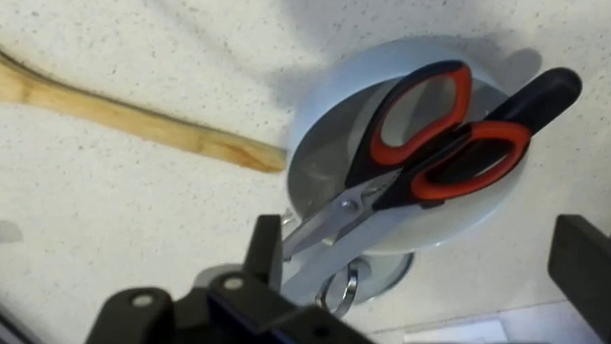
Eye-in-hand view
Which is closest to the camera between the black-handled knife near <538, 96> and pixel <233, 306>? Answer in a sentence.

Of pixel <233, 306> and the black-handled knife near <538, 96>, the one nearer the lens is pixel <233, 306>.

